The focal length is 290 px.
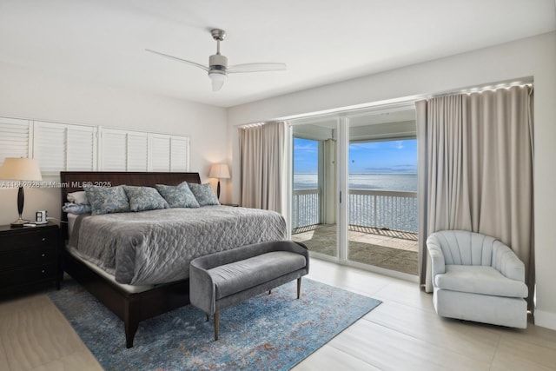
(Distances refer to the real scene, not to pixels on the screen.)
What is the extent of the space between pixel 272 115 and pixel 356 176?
1783mm

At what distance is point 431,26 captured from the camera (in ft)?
8.55

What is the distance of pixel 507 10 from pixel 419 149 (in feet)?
5.17

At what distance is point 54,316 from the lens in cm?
280

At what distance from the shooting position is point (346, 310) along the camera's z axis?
2.94 m

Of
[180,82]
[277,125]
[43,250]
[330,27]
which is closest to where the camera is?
[330,27]

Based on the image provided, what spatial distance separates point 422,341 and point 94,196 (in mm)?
3799

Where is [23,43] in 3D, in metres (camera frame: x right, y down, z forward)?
(-2.58, -1.44, 2.99)

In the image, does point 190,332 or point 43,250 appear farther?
point 43,250

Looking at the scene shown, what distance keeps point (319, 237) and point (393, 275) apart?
1398 millimetres

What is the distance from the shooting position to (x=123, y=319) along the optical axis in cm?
242

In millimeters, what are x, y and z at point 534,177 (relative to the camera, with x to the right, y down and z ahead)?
(2399, -73, 2750)

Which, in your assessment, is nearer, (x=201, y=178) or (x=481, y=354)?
(x=481, y=354)

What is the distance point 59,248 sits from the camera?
344 centimetres

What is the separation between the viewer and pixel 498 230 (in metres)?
3.07

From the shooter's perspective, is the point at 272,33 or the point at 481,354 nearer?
the point at 481,354

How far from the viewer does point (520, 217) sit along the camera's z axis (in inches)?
115

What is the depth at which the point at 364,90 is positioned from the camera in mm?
3900

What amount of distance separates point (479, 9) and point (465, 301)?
2.46 m

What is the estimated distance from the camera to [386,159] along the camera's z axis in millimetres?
4102

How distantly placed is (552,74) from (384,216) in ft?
7.80

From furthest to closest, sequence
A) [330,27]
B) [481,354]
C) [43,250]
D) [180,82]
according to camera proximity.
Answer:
[180,82] > [43,250] > [330,27] > [481,354]

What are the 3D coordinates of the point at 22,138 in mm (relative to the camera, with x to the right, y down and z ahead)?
(-3138, -575, 3609)
